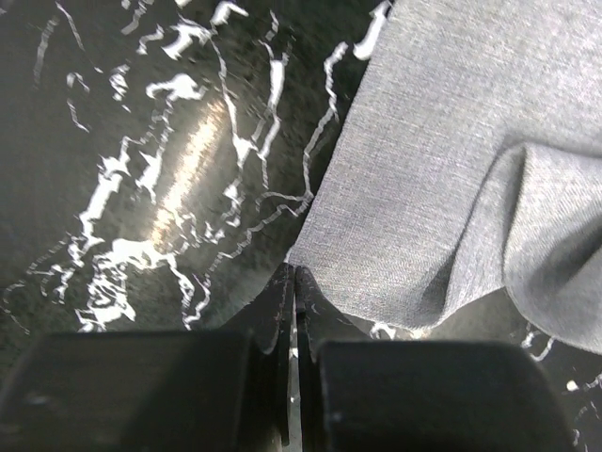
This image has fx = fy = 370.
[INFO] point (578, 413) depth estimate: 201mm.
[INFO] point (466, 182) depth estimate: 161mm.
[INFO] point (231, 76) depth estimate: 151mm.
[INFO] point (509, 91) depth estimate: 152mm.
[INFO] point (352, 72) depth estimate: 151mm.
